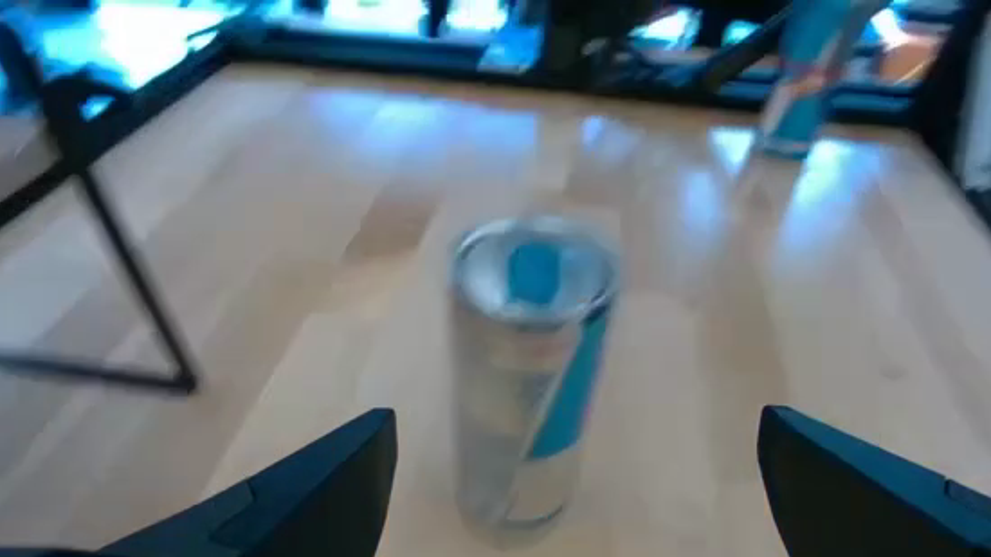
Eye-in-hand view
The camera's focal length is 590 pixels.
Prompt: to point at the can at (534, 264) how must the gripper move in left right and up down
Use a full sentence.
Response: Before approaching the can at (534, 264), the arm must first move 0.3 cm left and 1.3 cm up.

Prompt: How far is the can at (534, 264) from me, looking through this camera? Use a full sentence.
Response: From the look of it, the can at (534, 264) is 18.2 cm from the camera.

